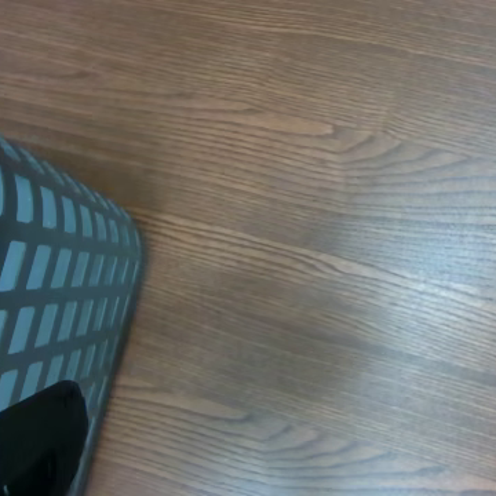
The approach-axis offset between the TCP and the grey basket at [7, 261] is 12.3 cm.
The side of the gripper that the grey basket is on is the left.
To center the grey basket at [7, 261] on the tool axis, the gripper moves 15.1 cm left and 2.9 cm down.
